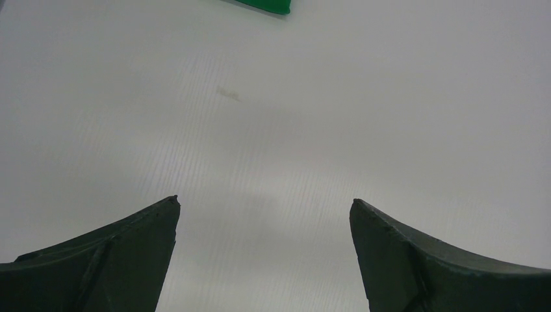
Query: Can you tell me whether pixel [165, 208] or pixel [315, 229] is closer to the camera? Tell me briefly.
Result: Measured from the camera, the closer of pixel [165, 208] and pixel [315, 229] is pixel [165, 208].
Query: How much farther from the viewer is pixel [520, 196] than pixel [63, 30]? Tell me briefly.
Result: In this image, pixel [520, 196] is behind pixel [63, 30] by roughly 6.3 cm.
Query: So how far away from us is pixel [308, 60] in this picture? Tell me briefly.
Result: Looking through the camera, pixel [308, 60] is about 32.2 cm away.
